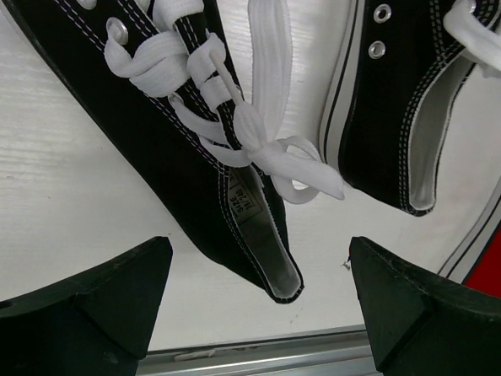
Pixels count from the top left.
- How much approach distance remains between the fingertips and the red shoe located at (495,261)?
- 2.7 in
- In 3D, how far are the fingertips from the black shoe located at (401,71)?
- 4.5 in
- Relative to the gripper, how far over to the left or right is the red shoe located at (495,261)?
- 8.3 in to the right
